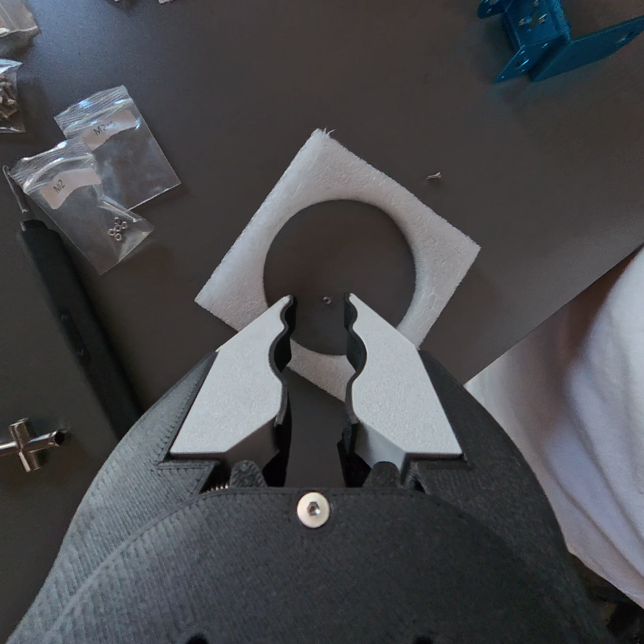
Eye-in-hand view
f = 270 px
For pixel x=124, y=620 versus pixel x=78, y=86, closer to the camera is pixel x=124, y=620.
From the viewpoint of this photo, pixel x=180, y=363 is 15 cm away.
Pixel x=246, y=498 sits 5 cm from the camera.
